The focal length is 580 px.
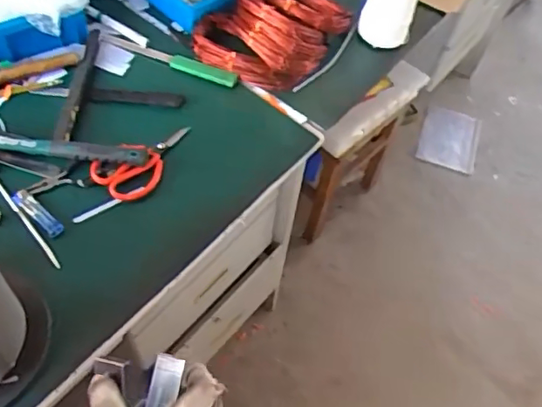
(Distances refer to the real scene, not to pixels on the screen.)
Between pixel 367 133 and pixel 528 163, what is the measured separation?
0.823 metres

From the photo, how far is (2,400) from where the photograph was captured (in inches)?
25.51

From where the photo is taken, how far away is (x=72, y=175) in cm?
82.2

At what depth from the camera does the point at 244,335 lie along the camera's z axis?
1.457 m

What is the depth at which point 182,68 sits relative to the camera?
3.093 feet

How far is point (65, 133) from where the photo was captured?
0.837 m

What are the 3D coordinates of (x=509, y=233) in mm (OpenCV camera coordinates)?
(675, 85, 1642)

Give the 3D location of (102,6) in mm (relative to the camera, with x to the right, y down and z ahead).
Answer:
(-289, -338, 996)

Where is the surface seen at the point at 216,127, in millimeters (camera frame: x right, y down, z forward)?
(-85, -118, 892)

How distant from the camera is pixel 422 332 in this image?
1545 millimetres

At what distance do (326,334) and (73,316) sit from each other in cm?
84.6

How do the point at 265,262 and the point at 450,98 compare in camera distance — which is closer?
the point at 265,262

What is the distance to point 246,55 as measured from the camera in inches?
36.37

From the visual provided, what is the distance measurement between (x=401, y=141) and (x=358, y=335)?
0.626 m

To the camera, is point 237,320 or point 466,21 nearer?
point 237,320

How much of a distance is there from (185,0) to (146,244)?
42.3cm

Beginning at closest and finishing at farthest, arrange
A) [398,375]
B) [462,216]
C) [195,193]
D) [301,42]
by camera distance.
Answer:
1. [195,193]
2. [301,42]
3. [398,375]
4. [462,216]

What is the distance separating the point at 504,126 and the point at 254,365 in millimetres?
1113

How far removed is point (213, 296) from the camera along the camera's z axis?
1.102m

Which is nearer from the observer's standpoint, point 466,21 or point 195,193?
point 195,193

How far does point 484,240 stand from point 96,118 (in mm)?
1167

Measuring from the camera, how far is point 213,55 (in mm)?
934

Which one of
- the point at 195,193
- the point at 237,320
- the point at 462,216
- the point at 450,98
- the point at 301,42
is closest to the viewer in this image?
the point at 195,193
